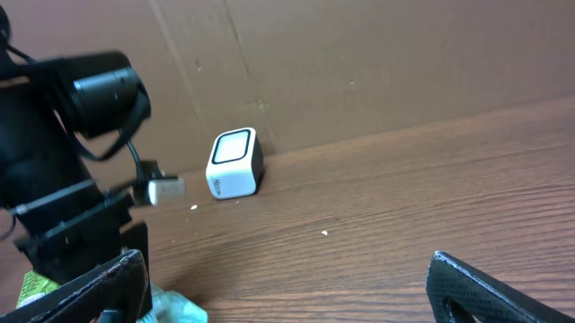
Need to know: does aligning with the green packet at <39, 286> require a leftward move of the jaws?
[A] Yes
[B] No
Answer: A
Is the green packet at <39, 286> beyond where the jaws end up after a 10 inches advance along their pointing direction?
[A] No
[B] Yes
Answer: A
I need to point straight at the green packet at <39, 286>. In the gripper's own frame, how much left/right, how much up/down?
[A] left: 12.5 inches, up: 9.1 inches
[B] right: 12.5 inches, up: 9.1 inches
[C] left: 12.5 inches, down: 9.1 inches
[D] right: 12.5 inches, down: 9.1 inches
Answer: C
